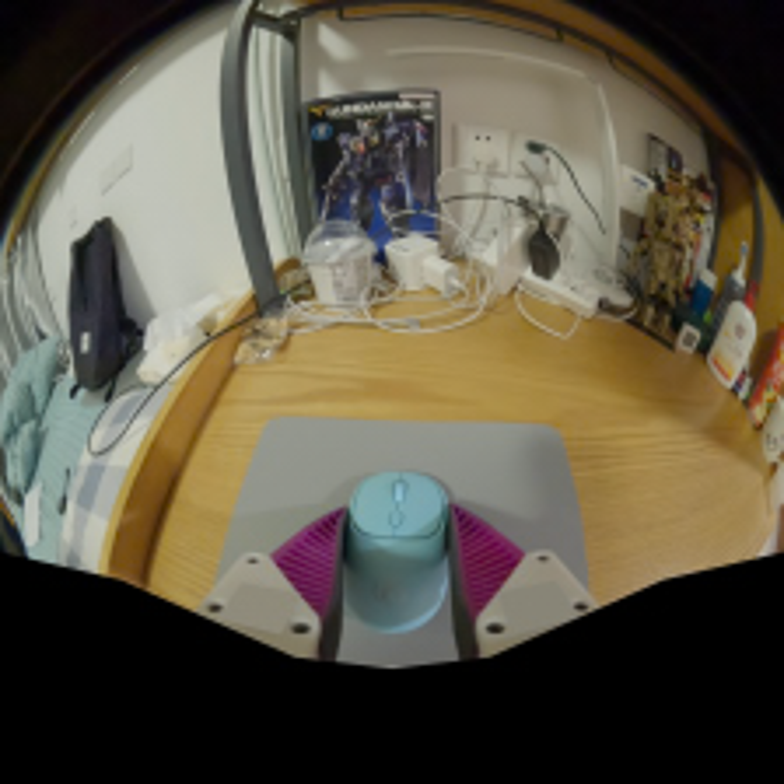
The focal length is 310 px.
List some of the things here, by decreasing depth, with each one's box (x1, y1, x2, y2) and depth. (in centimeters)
white power adapter: [385, 234, 438, 290]; 38.2 cm
white power adapter: [424, 256, 462, 298]; 37.8 cm
white power strip: [522, 266, 598, 318]; 36.2 cm
white wall socket: [455, 126, 511, 175]; 35.7 cm
white power adapter: [480, 224, 528, 294]; 34.7 cm
white wall socket: [508, 133, 560, 186]; 34.6 cm
Gundam model box: [304, 88, 441, 262]; 33.8 cm
gray mouse pad: [217, 416, 588, 665]; 21.6 cm

